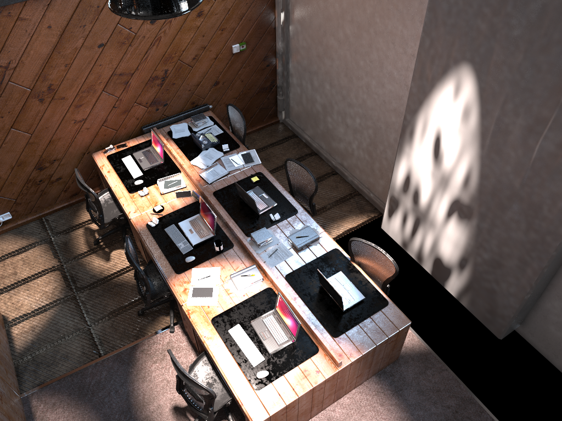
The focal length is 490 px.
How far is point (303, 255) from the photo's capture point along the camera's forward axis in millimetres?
5149

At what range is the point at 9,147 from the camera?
5.78 metres

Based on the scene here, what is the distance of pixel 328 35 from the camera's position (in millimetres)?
6048

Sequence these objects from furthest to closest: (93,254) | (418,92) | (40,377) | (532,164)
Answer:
(93,254)
(40,377)
(418,92)
(532,164)

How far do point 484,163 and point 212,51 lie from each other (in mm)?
3899

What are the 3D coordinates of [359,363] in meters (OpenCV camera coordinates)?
(0.72, 1.41, 4.48)

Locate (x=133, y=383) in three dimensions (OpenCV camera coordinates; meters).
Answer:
(-1.50, 1.77, 4.96)

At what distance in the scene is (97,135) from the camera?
633 centimetres

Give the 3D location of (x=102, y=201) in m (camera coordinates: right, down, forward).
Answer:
(-2.23, -0.11, 6.10)

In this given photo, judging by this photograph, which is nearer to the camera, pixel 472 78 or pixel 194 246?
pixel 472 78

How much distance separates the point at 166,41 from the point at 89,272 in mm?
3008

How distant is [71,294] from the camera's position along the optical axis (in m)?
5.73

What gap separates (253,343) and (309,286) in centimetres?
83

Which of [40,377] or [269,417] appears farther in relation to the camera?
[40,377]

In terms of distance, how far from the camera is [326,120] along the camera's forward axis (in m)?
6.91

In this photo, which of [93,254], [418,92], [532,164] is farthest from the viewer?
[93,254]

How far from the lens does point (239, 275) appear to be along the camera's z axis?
4912mm

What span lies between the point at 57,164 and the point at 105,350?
8.36ft

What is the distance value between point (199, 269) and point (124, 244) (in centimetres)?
158

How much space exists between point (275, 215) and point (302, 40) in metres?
2.62

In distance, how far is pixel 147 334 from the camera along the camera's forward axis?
536cm

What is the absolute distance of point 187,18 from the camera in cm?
603

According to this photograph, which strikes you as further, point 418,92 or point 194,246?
point 194,246
